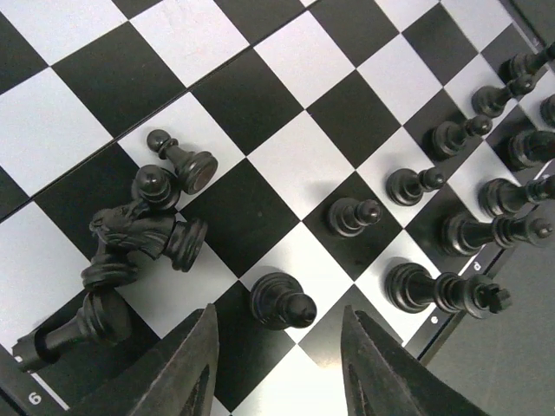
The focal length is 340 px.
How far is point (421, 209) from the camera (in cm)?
14.3
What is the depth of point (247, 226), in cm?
12.3
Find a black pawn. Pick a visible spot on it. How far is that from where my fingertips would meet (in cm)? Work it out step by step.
Where the fingertips would meet: at (281, 327), depth ≈ 9.6 cm
Black pawn: at (280, 305), depth ≈ 10.1 cm
Forward = object depth - fingertip depth = 10.1 - 9.6 = 0.5 cm
Right of the fingertips ≈ 0.0 cm
Down from the fingertips ≈ -0.5 cm
Total distance = √(forward² + right² + down²) = √(0.5² + 0.0² + (-0.5)²) = 0.7 cm
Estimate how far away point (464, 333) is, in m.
0.159
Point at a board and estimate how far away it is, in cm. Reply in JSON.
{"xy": [313, 99], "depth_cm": 13.6}
